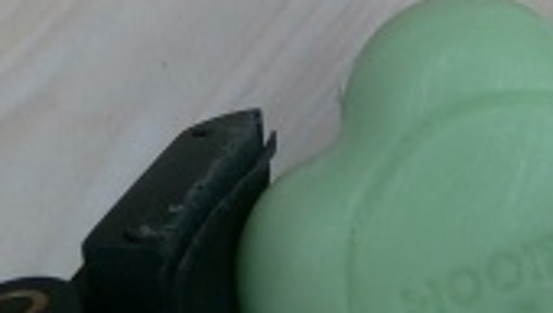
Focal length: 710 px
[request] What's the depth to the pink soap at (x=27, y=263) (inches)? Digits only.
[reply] pink soap not visible
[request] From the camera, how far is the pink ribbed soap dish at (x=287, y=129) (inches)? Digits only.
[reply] not in the image
[request] How far away from the viewer does the flower-shaped green soap at (x=512, y=255) sit (inches)? Digits only.
[reply] 2.8
